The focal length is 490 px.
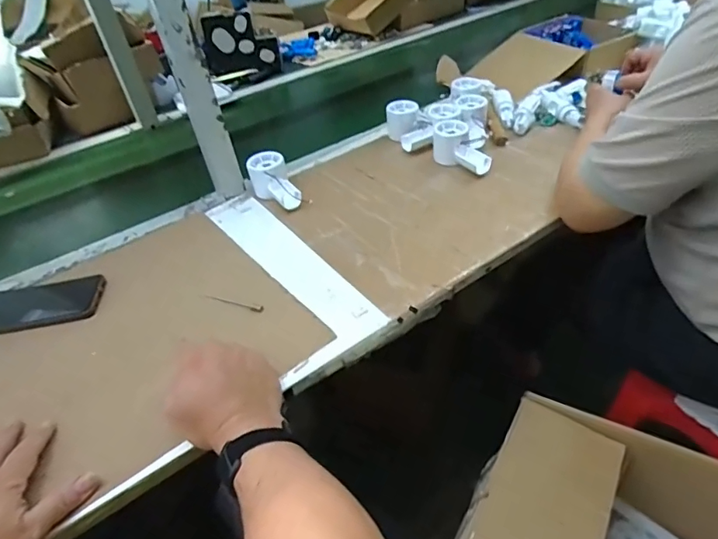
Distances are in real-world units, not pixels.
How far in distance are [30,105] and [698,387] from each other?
141.9cm

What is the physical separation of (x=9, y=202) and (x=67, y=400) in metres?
0.614

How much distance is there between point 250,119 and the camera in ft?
4.182

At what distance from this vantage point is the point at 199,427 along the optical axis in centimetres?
44.5

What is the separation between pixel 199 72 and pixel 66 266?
0.348m

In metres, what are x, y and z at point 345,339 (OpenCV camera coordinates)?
(-0.015, 0.080, 0.557)

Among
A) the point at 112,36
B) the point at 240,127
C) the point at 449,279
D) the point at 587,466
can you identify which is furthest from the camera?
the point at 240,127

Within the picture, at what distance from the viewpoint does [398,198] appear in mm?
751

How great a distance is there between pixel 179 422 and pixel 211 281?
9.91 inches

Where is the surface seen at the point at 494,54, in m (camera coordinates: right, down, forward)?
(0.312, -0.489, 1.098)

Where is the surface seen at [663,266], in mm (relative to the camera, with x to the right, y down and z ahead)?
(416, -3, 647)

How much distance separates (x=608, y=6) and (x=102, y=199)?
1320 mm

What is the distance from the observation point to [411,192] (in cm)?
76.4

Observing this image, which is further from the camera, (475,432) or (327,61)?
(327,61)

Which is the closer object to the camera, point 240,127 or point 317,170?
point 317,170

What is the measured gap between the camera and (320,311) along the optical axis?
596 millimetres

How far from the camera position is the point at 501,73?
110.5 cm

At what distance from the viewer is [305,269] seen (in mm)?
656

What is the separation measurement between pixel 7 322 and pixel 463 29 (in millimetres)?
1490

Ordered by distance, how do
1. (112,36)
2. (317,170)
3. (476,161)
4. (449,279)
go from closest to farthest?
1. (449,279)
2. (476,161)
3. (317,170)
4. (112,36)

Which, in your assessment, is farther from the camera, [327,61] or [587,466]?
[327,61]

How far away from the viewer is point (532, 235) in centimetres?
67.1

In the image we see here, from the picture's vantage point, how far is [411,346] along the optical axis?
123.1cm
